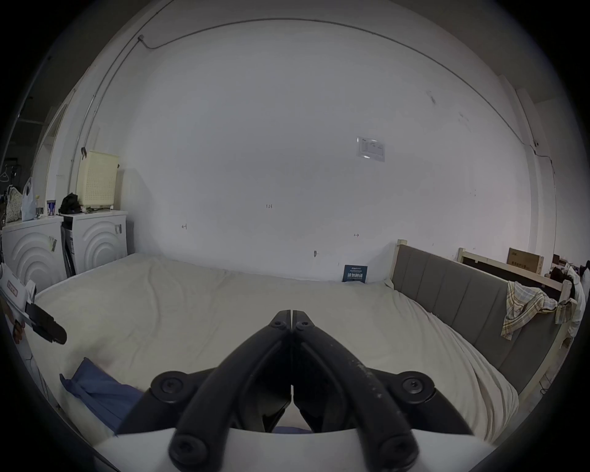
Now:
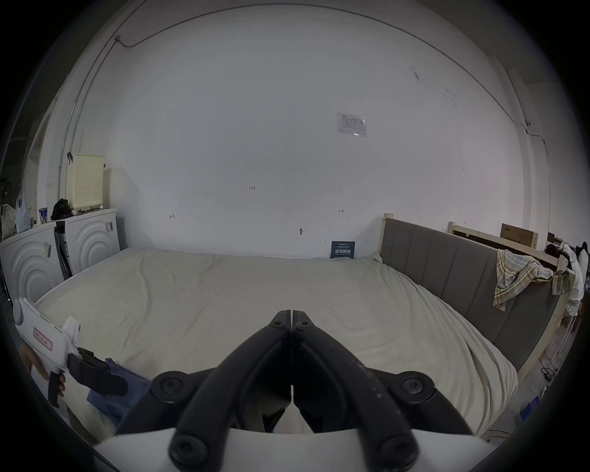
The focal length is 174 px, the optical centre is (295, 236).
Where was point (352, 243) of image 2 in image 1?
[365, 268]
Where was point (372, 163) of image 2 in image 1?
[389, 189]
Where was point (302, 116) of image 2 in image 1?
[323, 137]
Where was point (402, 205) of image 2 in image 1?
[415, 231]
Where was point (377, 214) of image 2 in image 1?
[390, 240]
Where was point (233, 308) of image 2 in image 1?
[248, 330]
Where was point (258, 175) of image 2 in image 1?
[276, 194]
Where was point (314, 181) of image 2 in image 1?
[331, 204]
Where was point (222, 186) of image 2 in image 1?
[238, 201]
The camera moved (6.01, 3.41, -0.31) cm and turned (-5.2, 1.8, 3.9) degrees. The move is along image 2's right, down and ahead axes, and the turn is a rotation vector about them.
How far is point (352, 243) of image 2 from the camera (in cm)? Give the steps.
In image 1: (365, 268)
Lens distortion: small
Corrected for the turn = (365, 268) rotated by (5.2, -1.8, -3.9) degrees = (359, 247)
Shift in x = 359 − 352 = 7 px, too small to triangulate
Estimated depth ≈ 121.8 cm
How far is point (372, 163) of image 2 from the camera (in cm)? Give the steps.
In image 1: (389, 189)
Lens distortion: too large to triangulate
Estimated depth ≈ 110.5 cm
